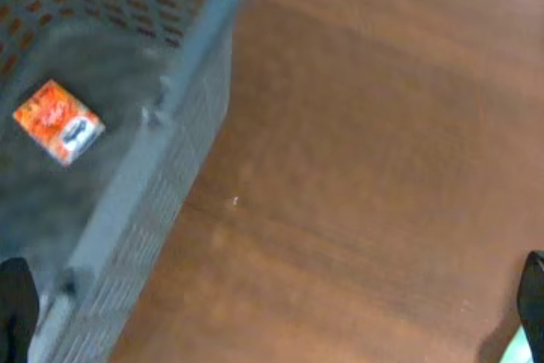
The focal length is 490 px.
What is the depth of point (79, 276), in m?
0.227
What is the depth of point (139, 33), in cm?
54.9
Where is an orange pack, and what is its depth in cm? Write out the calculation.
Pixel: (58, 121)
Edges: (39, 142), (77, 100)
Span in pixels = sqrt((77 - 39)^2 + (142 - 100)^2) = 57 px
Real span ≈ 5.6 cm
Depth = focal length * real span / span in pixels = 490 * 5.6 / 57 = 48.1 cm
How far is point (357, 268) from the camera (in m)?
0.486
